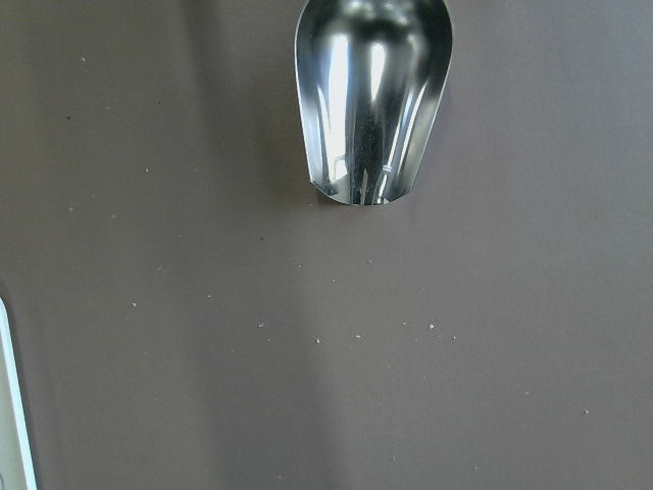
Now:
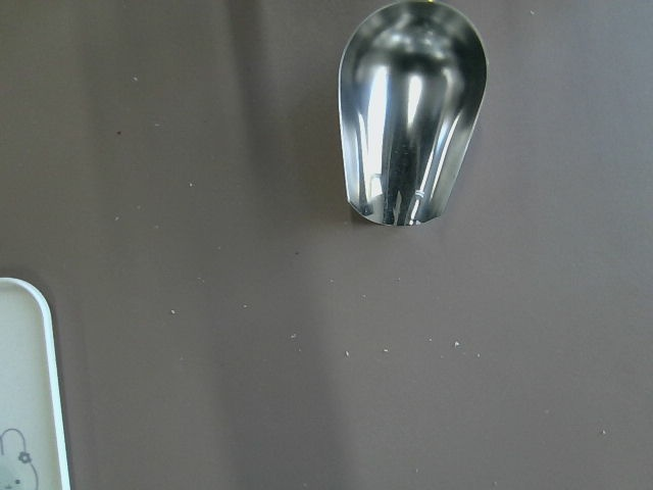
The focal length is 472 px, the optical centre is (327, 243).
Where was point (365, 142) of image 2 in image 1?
[327, 118]
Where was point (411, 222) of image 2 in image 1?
[379, 200]
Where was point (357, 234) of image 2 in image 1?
[323, 215]
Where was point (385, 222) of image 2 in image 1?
[352, 201]
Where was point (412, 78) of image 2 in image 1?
[375, 46]
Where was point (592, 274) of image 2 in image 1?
[570, 248]
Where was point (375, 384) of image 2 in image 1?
[349, 371]
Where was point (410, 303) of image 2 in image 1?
[382, 286]
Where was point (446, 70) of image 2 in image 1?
[411, 37]
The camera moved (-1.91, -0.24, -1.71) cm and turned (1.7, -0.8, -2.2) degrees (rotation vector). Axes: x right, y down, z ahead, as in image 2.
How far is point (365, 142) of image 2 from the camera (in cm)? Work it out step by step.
In image 1: (327, 118)
Lens distortion: small
With the camera's turn undone = (327, 118) rotated by (-1.7, 0.8, 2.2) degrees = (338, 133)
Shift in x = 338 - 365 = -27 px
Pixels from centre = 338 - 327 = 11 px
Depth = (focal length * move right - pixels from centre * move ahead) / shift = (472 * (-1.91) - 11 * (-1.71)) / (-27) = (-901.52 - (-18.81)) / (-27) = -882.71 / (-27) = 32.7 cm
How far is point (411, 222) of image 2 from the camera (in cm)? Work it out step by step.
In image 1: (379, 200)
Lens distortion: small
With the camera's turn undone = (379, 200) rotated by (-1.7, 0.8, 2.2) degrees = (387, 216)
Shift in x = 387 - 411 = -24 px
Pixels from centre = 387 - 327 = 60 px
Depth = (focal length * move right - pixels from centre * move ahead) / shift = (472 * (-1.91) - 60 * (-1.71)) / (-24) = (-901.52 - (-102.6)) / (-24) = -798.92 / (-24) = 33.3 cm
